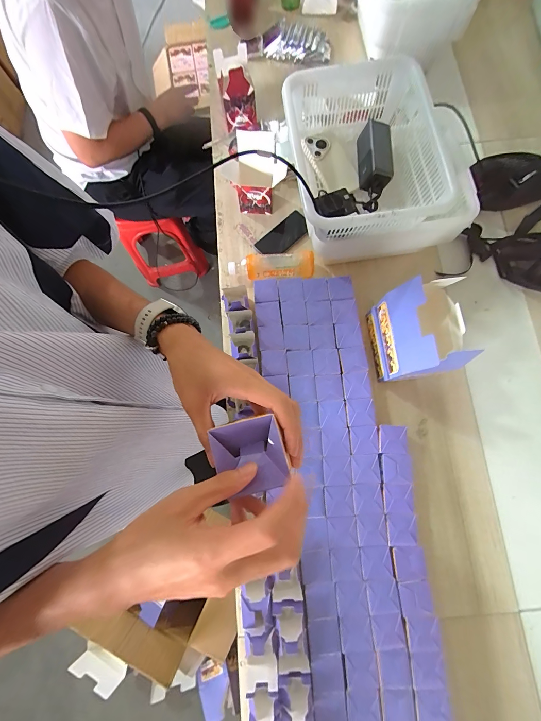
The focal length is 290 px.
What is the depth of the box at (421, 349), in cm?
62.4
